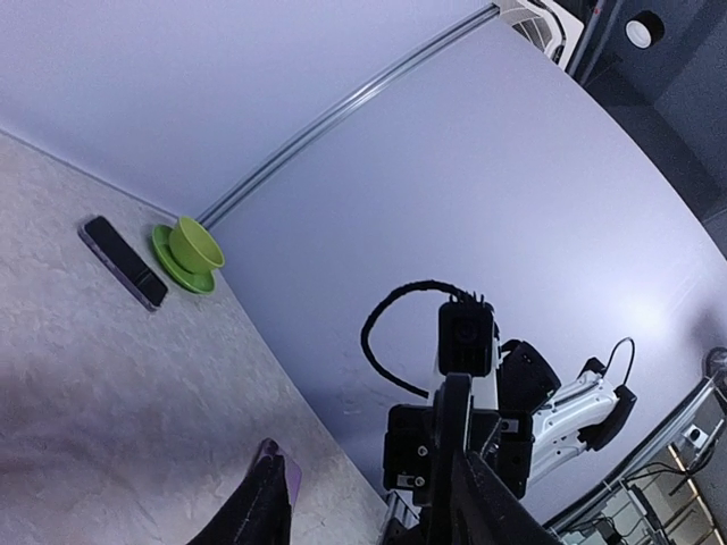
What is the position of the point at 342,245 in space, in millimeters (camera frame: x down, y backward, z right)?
(-58, -847, -47)

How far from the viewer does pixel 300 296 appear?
33.24 inches

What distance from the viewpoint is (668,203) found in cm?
72.8

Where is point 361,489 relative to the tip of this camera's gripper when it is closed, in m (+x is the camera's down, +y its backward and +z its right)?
(0.328, -0.539, -0.007)

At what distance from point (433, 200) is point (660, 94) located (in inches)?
111.88

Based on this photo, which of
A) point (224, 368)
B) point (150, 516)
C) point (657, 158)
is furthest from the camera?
point (657, 158)

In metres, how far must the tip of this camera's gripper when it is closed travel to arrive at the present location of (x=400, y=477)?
0.171

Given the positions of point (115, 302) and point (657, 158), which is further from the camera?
point (657, 158)

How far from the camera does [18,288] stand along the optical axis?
268 millimetres

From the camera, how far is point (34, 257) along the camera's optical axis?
0.311 metres

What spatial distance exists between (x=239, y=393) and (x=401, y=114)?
687mm

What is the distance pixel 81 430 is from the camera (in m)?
0.247

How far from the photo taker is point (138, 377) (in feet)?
1.184

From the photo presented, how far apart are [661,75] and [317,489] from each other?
3298 mm

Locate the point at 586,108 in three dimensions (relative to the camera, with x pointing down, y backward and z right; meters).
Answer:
(-0.391, -0.797, 0.526)

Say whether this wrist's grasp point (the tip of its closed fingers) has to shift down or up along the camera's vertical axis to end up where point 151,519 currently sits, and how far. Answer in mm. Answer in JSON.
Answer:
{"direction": "down", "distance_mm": 146}

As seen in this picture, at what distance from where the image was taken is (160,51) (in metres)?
0.471

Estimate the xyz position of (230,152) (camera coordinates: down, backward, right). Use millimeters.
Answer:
(-250, -776, -279)

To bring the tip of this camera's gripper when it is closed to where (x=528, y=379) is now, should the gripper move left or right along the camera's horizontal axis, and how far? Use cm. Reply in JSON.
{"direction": "right", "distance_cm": 14.5}

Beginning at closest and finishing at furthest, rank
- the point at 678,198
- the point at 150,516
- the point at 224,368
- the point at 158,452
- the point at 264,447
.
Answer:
the point at 150,516, the point at 158,452, the point at 264,447, the point at 224,368, the point at 678,198

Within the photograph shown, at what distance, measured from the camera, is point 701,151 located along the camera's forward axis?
2.229 m

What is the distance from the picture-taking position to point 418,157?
848 mm

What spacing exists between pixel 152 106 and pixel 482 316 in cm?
59.3

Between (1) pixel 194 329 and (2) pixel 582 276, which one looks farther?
(2) pixel 582 276

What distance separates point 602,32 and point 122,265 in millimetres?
3075

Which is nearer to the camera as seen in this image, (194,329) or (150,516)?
(150,516)

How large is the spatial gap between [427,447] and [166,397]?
0.287 meters
